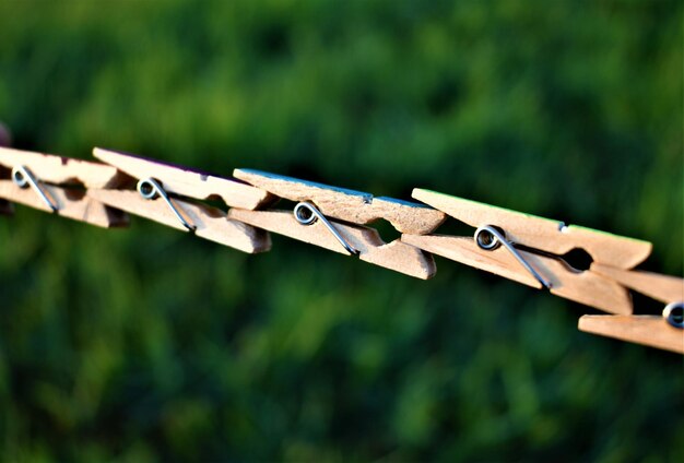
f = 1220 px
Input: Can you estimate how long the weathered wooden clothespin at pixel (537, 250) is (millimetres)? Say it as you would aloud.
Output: Forty-five millimetres.
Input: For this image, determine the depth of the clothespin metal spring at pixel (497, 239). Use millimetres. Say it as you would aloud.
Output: Two hundred thirty-nine millimetres.
